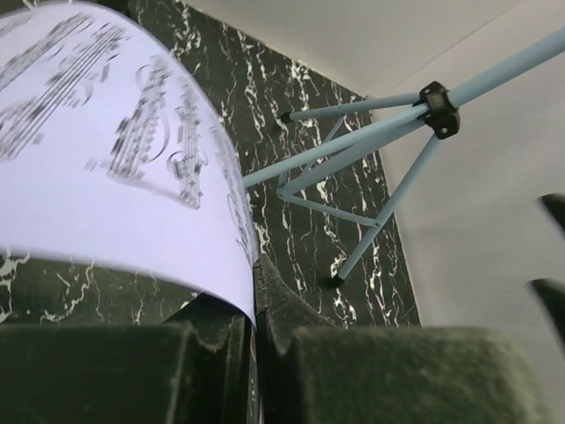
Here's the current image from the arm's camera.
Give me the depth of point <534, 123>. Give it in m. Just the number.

0.733

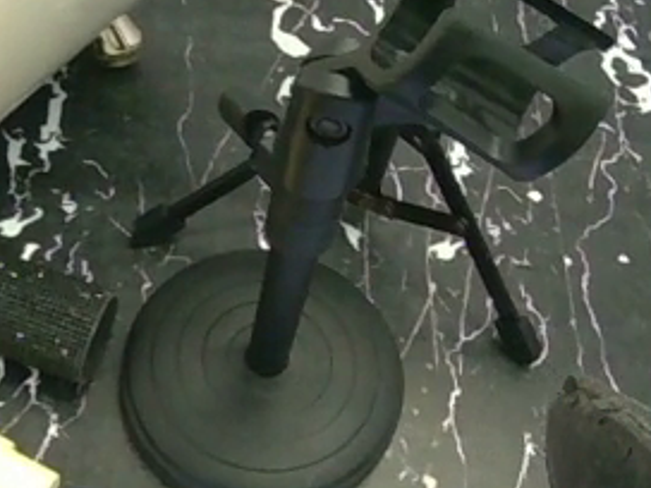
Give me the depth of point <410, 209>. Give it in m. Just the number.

0.436

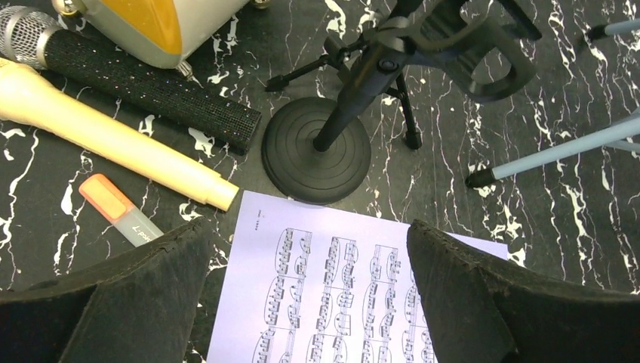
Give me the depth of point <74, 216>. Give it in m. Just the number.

0.284

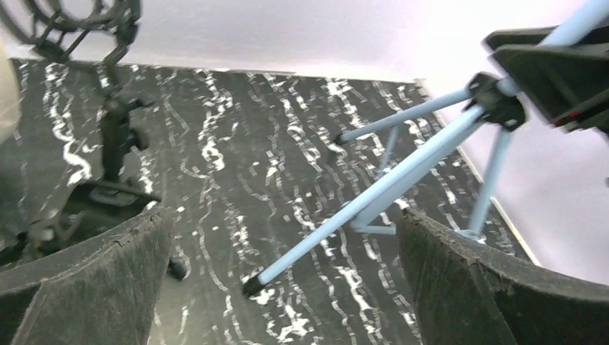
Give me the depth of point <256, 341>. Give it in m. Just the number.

0.408

